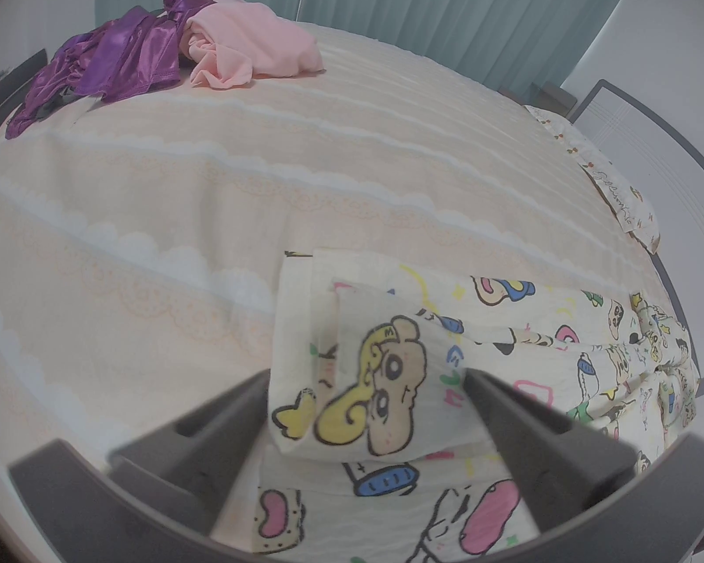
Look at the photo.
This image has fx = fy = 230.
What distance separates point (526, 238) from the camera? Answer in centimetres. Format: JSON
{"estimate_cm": 16}
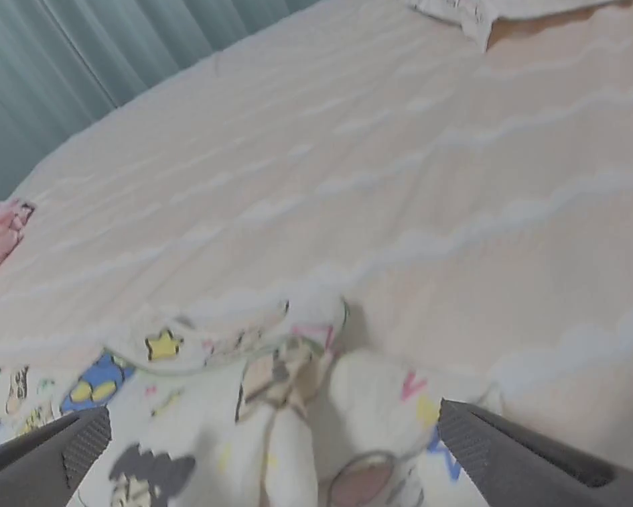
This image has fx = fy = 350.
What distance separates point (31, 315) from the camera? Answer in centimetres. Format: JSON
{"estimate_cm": 30}
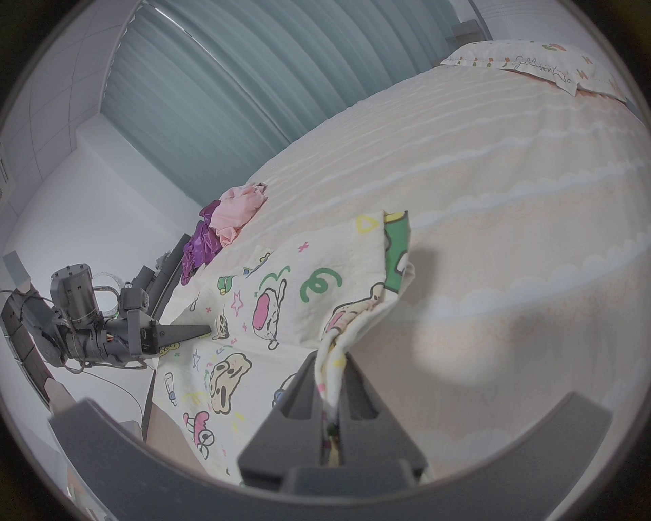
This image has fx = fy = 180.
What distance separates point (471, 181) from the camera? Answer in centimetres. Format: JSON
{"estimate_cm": 12}
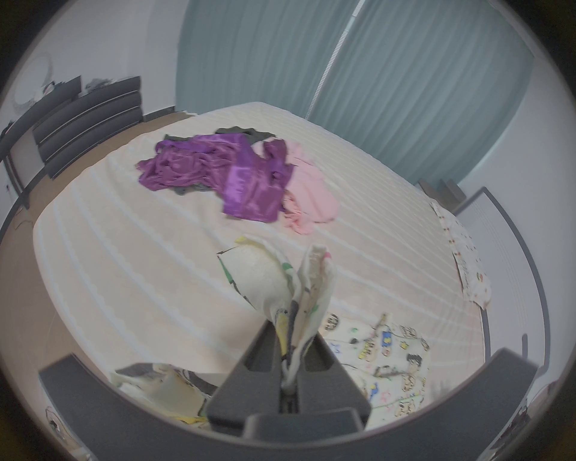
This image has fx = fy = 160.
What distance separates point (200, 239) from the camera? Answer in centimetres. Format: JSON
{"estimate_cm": 27}
